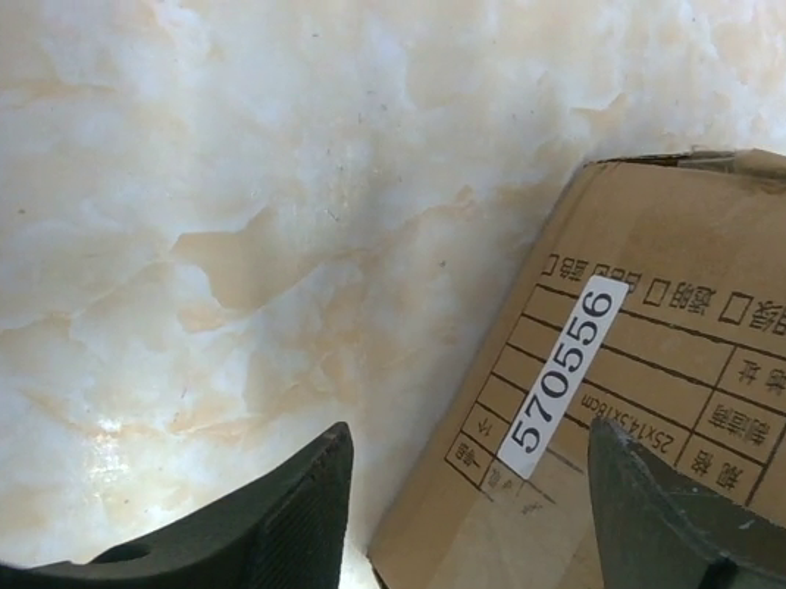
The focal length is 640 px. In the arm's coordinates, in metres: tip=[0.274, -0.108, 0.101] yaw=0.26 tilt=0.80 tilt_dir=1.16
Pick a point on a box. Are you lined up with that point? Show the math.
Box: pixel (773, 307)
Spot straight below the gripper: (340, 350)
Gap right in the image ~ 0.071 m
Gap up in the image ~ 0.028 m
Image right, in the arm's axes = (cos(yaw), sin(yaw)) = (cos(0.26), sin(0.26)) = (0.966, 0.257)
Image up, in the arm's axes = (-sin(yaw), cos(yaw)) = (-0.257, 0.966)
Move = gap right * image right + gap up * image up = 0.071 * (0.966, 0.257) + 0.028 * (-0.257, 0.966) = (0.061, 0.045) m
New position = tip + move = (0.274, -0.108) + (0.061, 0.045) = (0.335, -0.063) m
Length of the move = sqrt(0.061**2 + 0.045**2) = 0.076 m
Lined up (within 0.02 m)? 0.076 >= 0.02, so no
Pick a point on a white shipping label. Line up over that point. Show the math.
White shipping label: pixel (553, 388)
Spot straight below the gripper: (340, 350)
Gap right in the image ~ 0.052 m
Gap up in the image ~ -0.009 m
Image right, in the arm's axes = (cos(yaw), sin(yaw)) = (cos(0.26), sin(0.26)) = (0.966, 0.257)
Image up, in the arm's axes = (-sin(yaw), cos(yaw)) = (-0.257, 0.966)
Move = gap right * image right + gap up * image up = 0.052 * (0.966, 0.257) + (-0.009) * (-0.257, 0.966) = (0.053, 0.005) m
New position = tip + move = (0.274, -0.108) + (0.053, 0.005) = (0.327, -0.103) m
Length of the move = sqrt(0.053**2 + 0.005**2) = 0.053 m
Lined up already (within 0.02 m)? 0.053 >= 0.02, so no
